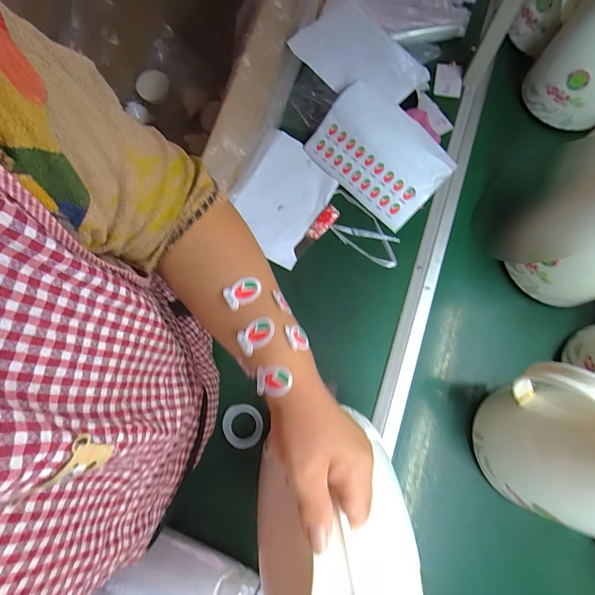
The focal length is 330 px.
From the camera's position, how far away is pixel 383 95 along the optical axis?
58.2 cm

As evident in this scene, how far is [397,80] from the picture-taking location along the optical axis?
2.062 ft

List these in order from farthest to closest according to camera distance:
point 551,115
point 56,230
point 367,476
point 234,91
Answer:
1. point 551,115
2. point 234,91
3. point 367,476
4. point 56,230

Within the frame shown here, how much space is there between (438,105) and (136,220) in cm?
65.7

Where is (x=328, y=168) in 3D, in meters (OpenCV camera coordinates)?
(0.056, -0.235, 0.607)

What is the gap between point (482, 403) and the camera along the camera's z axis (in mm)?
484

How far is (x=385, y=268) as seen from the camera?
1.845 feet

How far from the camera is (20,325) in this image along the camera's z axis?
169 millimetres

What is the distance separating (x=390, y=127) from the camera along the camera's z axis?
0.589m

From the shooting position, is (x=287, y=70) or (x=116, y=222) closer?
(x=116, y=222)

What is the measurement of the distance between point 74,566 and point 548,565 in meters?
0.603

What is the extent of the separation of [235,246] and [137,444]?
0.556 feet

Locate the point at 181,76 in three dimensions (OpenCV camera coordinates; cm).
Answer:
(-34.7, -66.2, 99.8)

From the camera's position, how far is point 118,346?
22.9 centimetres

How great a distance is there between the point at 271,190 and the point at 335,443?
476mm

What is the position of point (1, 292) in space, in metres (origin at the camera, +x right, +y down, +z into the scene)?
(-0.143, -0.002, 0.161)

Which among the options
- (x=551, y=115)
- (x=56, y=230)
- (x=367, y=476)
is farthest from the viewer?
(x=551, y=115)

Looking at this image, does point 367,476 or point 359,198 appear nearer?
point 367,476

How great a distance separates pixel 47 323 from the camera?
0.596 ft

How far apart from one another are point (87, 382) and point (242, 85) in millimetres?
545

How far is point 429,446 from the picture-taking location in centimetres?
49.4

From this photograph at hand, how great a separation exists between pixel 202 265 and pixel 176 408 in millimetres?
130

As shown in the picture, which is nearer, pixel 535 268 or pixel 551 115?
pixel 535 268
